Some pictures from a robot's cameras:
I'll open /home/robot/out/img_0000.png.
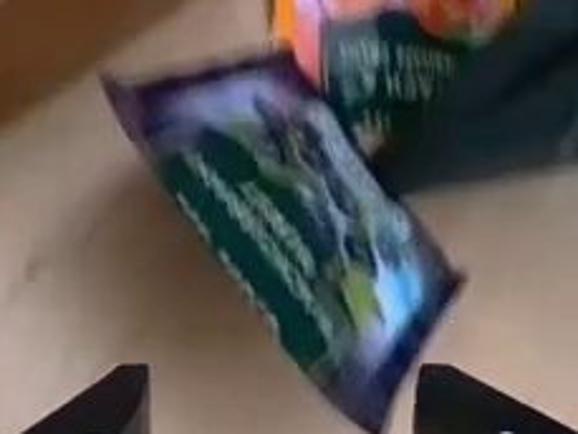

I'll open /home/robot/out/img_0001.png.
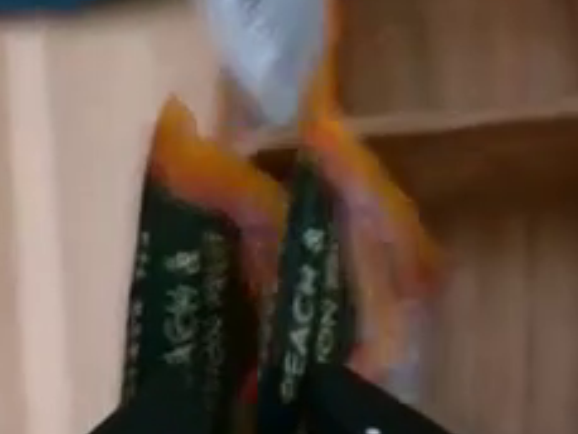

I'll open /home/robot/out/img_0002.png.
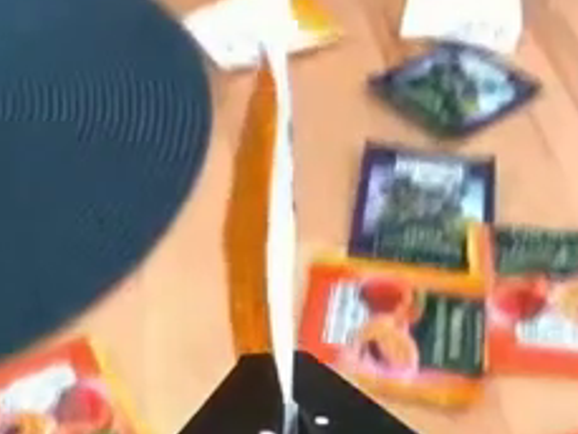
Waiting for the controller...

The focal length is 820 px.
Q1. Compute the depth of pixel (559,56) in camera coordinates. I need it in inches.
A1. Around 19.7 inches

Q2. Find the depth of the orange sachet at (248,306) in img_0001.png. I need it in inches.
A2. Around 4.6 inches

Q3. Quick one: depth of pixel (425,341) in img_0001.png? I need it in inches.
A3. Around 6.8 inches

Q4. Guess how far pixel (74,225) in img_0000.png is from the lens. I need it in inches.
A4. Around 5.7 inches

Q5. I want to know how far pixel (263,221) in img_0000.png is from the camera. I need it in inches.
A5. Around 5.3 inches

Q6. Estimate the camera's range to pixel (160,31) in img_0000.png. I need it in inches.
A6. Around 6.6 inches

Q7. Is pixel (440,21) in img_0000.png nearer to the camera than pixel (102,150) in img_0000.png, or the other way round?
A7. Pixel (102,150) in img_0000.png

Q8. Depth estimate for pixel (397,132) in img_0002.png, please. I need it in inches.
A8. Around 17.6 inches

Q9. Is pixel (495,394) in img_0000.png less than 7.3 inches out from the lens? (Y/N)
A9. Y

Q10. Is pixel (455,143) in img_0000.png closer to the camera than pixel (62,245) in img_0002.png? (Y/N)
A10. Y

